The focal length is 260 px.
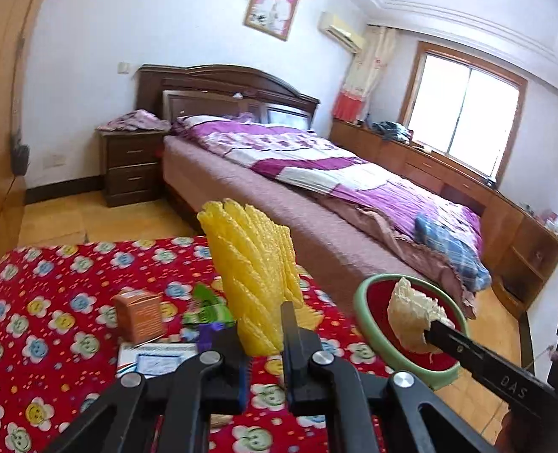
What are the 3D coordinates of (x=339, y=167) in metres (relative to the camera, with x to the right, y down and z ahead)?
(0.415, -0.410, 1.738)

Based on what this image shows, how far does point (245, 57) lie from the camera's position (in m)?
2.029

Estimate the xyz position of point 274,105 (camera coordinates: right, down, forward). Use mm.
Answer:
(-40, -1249, 2486)

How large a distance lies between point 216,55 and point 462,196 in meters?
2.856

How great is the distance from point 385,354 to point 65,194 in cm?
213.7

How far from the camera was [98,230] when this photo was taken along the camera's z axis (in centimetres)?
127.0

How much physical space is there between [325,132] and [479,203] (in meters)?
2.194

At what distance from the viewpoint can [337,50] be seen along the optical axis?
107.69 inches

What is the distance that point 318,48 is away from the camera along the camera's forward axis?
8.292 ft

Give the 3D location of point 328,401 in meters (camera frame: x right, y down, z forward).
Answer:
(0.015, 0.049, 0.060)

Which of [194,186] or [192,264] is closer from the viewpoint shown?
[192,264]

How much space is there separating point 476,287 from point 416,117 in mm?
3191

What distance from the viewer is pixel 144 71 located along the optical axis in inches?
58.39

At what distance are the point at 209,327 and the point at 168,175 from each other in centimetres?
154.3

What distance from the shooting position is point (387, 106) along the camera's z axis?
313.9 cm

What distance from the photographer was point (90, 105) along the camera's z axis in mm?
1332

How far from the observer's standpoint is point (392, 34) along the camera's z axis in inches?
105.12

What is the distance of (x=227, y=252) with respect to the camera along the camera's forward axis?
0.297 ft

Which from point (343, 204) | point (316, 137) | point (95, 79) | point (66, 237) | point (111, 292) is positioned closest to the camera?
point (111, 292)

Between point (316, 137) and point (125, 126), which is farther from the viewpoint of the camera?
point (316, 137)

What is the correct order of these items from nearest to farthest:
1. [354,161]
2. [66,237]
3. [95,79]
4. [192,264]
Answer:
[192,264]
[66,237]
[95,79]
[354,161]

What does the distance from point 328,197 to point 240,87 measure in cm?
164.8

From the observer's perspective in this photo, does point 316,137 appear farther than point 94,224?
Yes
